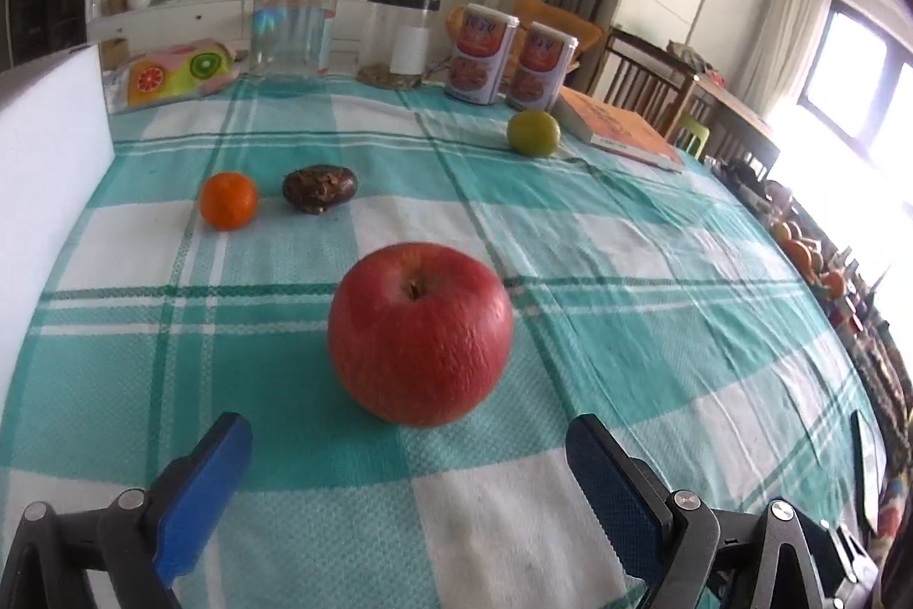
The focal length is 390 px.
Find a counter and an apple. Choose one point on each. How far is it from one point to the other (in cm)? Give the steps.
Counter: pixel (539, 521), depth: about 13.1 cm
Apple: pixel (420, 333), depth: about 11.6 cm
Gap across the image: about 9.0 cm
Depth gap = 13.1 - 11.6 = 1.5 cm
Straight-line distance = sqrt(gap across the image^2 + depth gap^2) = sqrt(9.0^2 + 1.5^2) = 9.1 cm
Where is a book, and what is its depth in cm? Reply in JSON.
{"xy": [622, 130], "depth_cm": 44.1}
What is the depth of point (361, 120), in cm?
32.3
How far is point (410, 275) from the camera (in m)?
0.13
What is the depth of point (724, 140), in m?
2.13
